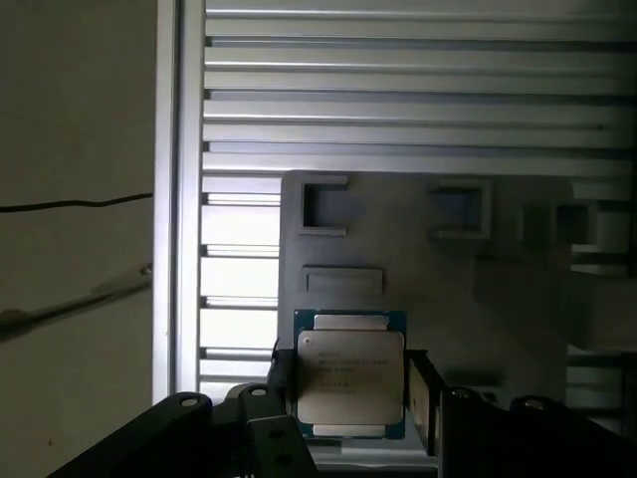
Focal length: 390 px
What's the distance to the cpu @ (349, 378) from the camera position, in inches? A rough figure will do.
6 in.
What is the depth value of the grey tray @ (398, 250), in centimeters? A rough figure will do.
29 cm.
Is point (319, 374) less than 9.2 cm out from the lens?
No.
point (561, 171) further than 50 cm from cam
No.
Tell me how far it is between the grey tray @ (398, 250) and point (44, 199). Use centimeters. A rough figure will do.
120 cm.
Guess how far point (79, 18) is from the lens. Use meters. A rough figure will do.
1.11 m.
